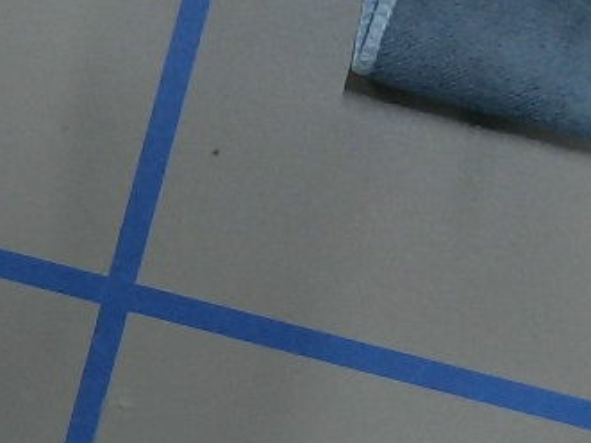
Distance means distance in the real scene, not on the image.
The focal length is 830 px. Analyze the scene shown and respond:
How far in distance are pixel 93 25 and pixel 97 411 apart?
0.136 meters

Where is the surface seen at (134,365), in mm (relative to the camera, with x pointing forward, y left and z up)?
(288, 57, -51)

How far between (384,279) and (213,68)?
9.5cm

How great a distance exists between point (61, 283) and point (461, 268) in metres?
0.140

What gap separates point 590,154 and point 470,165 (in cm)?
4.2

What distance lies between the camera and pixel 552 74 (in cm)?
28.0

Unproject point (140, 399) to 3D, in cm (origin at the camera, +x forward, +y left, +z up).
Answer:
(28.7, 5.5, -6.3)

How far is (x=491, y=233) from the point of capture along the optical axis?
0.950ft

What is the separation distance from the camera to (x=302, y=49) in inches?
11.51

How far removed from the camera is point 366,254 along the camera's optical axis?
289mm

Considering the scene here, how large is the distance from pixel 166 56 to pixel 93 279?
8.3 centimetres

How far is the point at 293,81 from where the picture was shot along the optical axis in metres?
0.292

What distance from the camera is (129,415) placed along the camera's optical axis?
0.942 ft

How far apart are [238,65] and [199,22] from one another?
0.020 m

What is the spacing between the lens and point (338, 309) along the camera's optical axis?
0.289 m

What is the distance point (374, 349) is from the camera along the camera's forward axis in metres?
0.288

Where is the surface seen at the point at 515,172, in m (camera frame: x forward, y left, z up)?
(0.291, -0.077, 0.017)

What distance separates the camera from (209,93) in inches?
11.49
